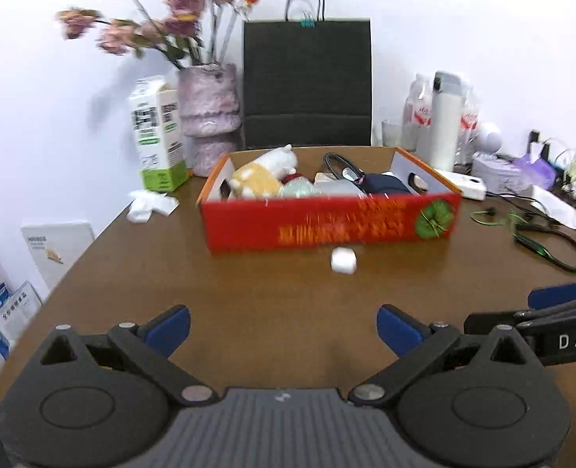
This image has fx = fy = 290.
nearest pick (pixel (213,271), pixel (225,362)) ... pixel (225,362)
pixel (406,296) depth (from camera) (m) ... 0.280
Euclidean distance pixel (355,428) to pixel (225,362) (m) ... 0.197
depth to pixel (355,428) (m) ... 0.048
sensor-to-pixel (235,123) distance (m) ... 0.565
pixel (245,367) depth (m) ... 0.217
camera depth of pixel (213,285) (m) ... 0.307
